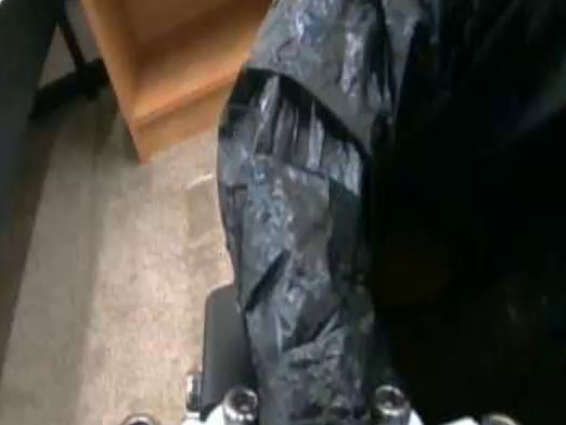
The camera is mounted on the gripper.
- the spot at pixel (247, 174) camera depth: 116 mm
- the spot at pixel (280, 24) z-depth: 127 mm
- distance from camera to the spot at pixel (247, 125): 121 mm
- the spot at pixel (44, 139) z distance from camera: 1191 mm
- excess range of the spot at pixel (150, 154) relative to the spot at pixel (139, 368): 336 mm
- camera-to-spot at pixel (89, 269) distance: 843 mm
